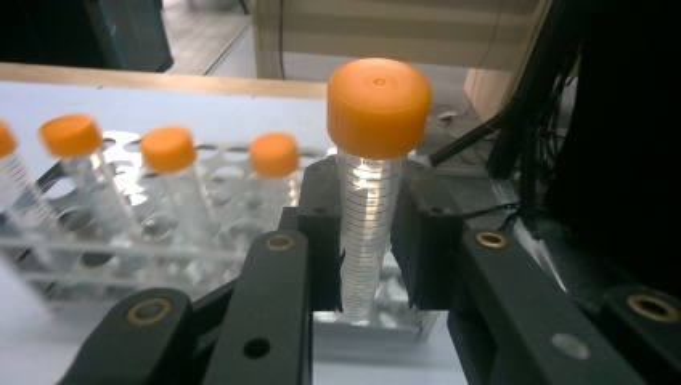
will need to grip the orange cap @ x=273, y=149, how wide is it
2.0 centimeters.
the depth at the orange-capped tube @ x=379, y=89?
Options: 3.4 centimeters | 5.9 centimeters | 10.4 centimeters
5.9 centimeters
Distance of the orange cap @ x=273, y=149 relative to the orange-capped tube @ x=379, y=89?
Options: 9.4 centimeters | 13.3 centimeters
9.4 centimeters
